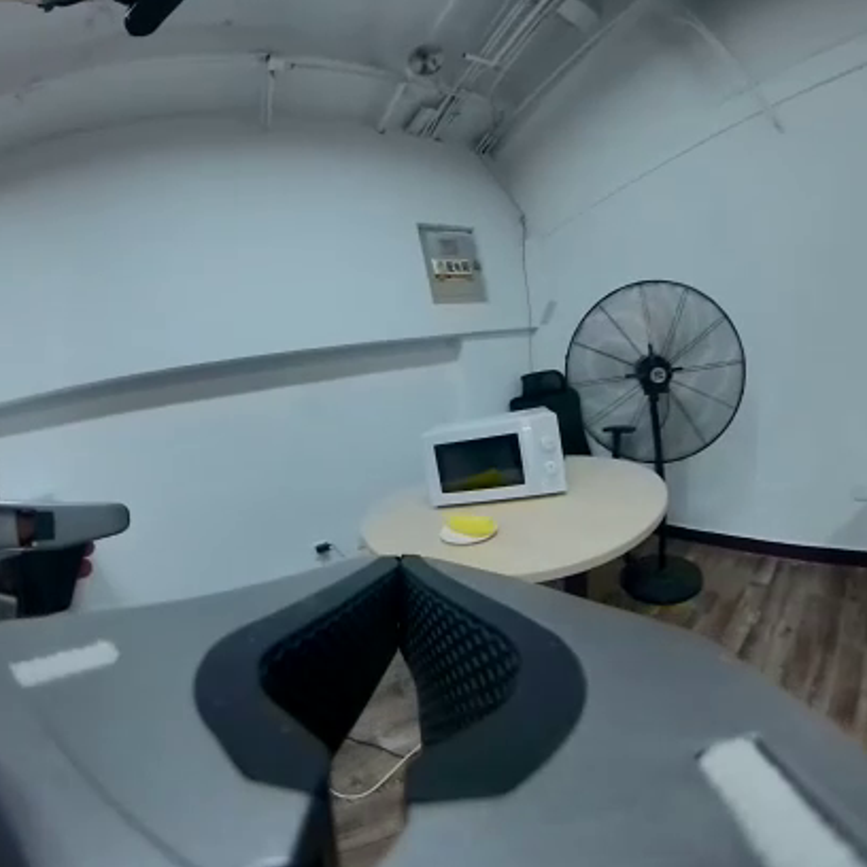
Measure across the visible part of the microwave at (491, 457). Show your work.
Real size ≈ 42.7 cm
Endpoints: (425, 466), (560, 449)
Size in pixels = √((560 - 425)² + (466 - 449)²) = 136 px
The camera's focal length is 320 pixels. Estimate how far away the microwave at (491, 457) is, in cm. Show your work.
Distance from the camera = focal length · real size / size in pixels = 320 · 42.7 / 136 = 100.5 cm
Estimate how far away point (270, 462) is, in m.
1.618
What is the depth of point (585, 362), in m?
1.371
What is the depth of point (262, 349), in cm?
149.8
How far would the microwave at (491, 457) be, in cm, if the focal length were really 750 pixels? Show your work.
Distance from the camera = focal length · real size / size in pixels = 750 · 42.7 / 136 = 235.5 cm
